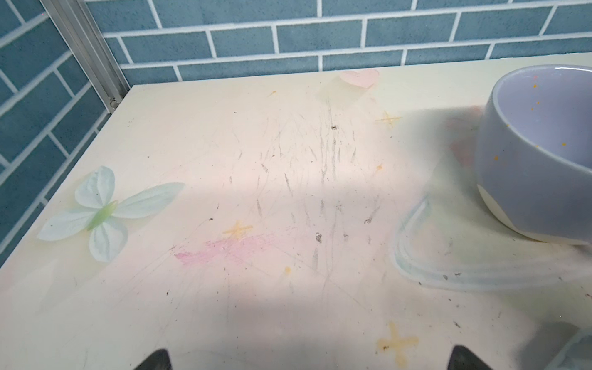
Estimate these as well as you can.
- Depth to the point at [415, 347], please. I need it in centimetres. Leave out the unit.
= 15.8
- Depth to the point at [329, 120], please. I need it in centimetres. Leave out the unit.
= 31.8
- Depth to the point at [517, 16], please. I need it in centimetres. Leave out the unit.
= 37.8
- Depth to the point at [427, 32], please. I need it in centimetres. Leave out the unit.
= 39.6
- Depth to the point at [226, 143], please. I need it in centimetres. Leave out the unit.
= 30.8
